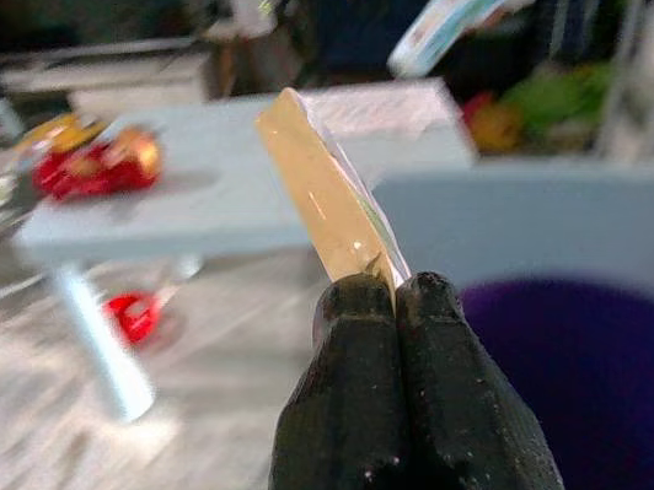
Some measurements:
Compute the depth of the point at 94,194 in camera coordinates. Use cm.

Estimated at 80.8 centimetres.

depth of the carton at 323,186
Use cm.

Estimated at 13.1 centimetres.

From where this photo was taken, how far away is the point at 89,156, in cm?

78.6 centimetres.

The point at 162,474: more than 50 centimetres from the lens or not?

Yes.

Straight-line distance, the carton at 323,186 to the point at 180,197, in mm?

They're about 711 millimetres apart.

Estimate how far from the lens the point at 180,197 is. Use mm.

About 801 millimetres.

